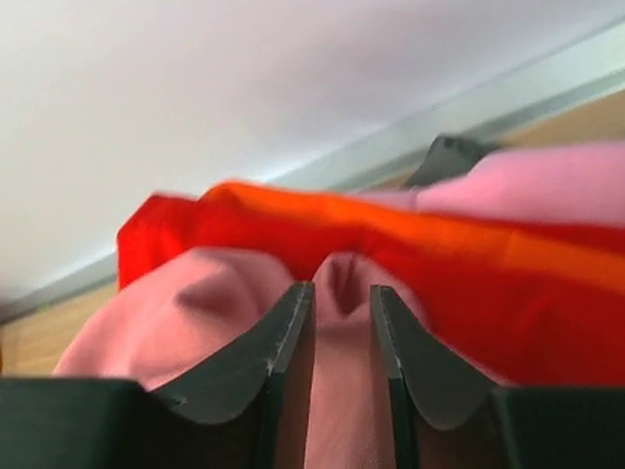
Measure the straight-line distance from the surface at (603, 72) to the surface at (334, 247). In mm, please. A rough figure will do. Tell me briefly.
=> 148 mm
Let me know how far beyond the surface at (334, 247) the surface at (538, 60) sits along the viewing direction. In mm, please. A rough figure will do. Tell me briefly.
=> The surface at (538, 60) sits 67 mm further back.
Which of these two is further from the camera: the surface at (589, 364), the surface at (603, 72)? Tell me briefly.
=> The surface at (603, 72), by depth.
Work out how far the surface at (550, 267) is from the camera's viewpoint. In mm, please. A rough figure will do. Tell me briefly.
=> The depth is 163 mm.
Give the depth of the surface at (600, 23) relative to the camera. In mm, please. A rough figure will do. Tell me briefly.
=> 249 mm from the camera.
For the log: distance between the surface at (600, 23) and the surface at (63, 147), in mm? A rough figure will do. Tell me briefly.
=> Roughly 302 mm in a straight line.
